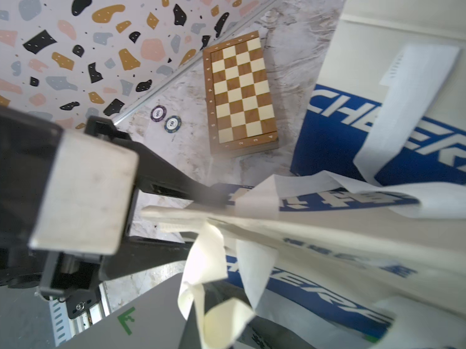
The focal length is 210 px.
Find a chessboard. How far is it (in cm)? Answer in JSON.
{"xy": [240, 93], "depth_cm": 39.4}
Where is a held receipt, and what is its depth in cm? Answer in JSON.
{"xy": [218, 325], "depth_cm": 7.2}
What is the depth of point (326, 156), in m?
0.236
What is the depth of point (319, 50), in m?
0.404
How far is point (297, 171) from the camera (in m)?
0.304
